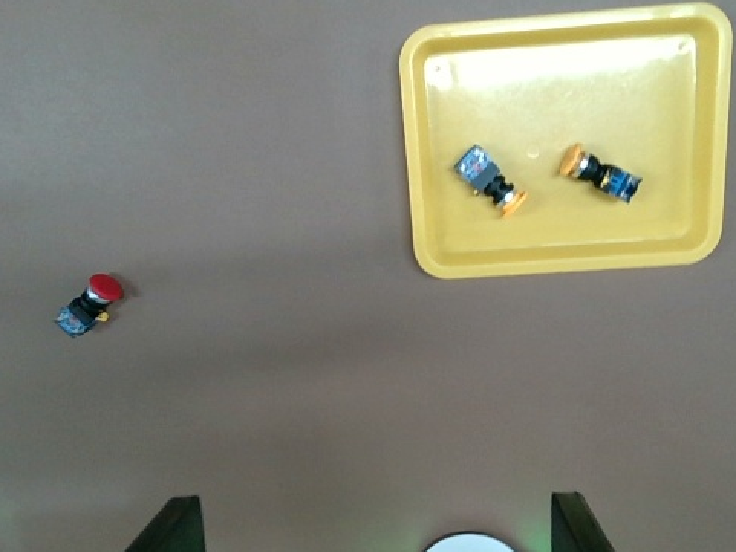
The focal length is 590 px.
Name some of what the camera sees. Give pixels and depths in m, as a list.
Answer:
- tray (582, 234): 0.647 m

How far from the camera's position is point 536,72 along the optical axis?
2.015 ft

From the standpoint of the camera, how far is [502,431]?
717 millimetres

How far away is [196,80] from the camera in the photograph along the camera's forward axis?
26.07 inches

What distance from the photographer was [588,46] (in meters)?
0.601

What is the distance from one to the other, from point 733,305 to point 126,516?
817 millimetres

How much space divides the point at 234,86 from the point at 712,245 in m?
0.545

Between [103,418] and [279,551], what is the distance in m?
0.290

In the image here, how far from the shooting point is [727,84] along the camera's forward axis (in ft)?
1.881

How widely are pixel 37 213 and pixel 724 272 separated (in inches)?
31.30

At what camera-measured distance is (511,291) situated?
673 mm

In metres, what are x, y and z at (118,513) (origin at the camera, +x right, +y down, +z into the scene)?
(-0.334, 0.320, 0.814)

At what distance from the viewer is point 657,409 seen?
685 mm

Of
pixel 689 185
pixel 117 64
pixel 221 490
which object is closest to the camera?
pixel 689 185

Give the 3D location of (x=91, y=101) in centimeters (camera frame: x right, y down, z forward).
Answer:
(-30.5, -19.3, 68.2)

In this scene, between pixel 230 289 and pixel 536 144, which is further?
pixel 230 289

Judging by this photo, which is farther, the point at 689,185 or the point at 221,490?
the point at 221,490

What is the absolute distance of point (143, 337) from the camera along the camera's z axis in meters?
0.745
